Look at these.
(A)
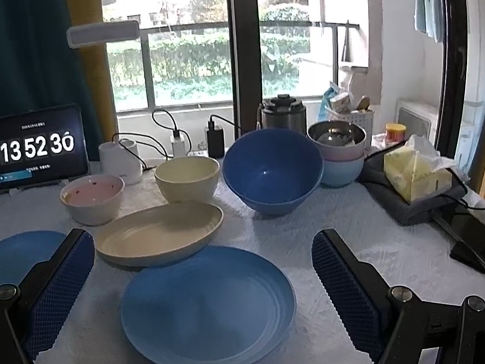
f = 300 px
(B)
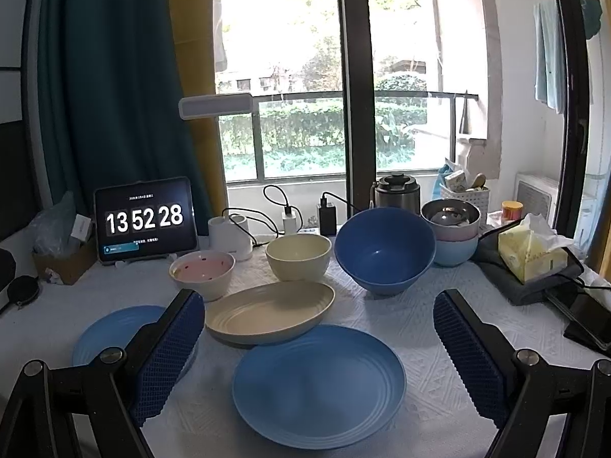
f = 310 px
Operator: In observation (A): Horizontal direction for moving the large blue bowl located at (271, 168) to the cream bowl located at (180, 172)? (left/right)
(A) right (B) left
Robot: B
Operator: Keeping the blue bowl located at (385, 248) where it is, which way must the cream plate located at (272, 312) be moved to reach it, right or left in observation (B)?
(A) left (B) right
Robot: B
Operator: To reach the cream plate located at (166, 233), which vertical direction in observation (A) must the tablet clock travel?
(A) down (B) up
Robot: A
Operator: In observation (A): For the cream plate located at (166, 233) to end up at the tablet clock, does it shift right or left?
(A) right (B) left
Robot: B
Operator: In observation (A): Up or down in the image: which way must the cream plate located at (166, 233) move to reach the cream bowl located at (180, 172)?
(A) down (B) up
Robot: B
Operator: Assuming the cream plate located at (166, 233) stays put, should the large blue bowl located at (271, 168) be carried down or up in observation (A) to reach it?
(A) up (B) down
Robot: B
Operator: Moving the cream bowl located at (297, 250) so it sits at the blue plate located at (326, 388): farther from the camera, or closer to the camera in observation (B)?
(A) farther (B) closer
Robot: B
